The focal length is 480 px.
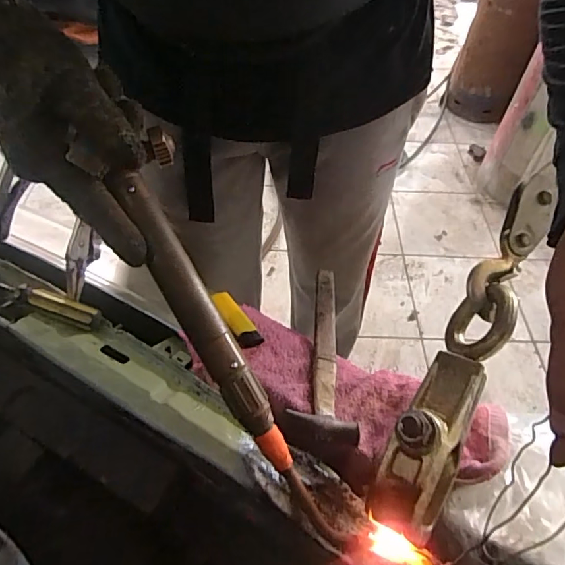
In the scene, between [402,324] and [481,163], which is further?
[481,163]

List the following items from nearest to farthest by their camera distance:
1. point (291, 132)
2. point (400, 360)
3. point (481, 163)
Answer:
1. point (291, 132)
2. point (400, 360)
3. point (481, 163)

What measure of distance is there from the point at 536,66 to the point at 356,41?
4.132 ft

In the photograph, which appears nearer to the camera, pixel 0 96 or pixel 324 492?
pixel 0 96

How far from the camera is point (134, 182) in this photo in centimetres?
31.7

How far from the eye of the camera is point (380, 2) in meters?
0.45

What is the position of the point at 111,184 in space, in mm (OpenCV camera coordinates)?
(-110, -63, 309)

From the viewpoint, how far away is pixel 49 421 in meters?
0.46

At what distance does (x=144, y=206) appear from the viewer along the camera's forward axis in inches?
12.51

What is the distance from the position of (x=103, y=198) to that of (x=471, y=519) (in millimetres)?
351

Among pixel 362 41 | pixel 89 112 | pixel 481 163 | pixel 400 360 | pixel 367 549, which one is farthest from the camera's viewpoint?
pixel 481 163

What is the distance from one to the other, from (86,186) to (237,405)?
16.7cm

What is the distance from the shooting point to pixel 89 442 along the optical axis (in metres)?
0.45

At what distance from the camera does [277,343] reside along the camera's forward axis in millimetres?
518

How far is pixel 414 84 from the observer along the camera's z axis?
1.763ft

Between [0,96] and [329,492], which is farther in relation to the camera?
[329,492]

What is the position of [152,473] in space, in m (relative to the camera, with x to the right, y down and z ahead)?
(-0.116, 0.169, 0.434)

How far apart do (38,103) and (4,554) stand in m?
0.47

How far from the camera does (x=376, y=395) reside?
473 mm

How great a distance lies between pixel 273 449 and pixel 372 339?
1029 mm

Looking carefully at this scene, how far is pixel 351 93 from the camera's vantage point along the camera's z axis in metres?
0.51

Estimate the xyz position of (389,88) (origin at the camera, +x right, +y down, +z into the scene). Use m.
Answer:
(0.116, -0.212, 0.522)

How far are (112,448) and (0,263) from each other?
0.23m
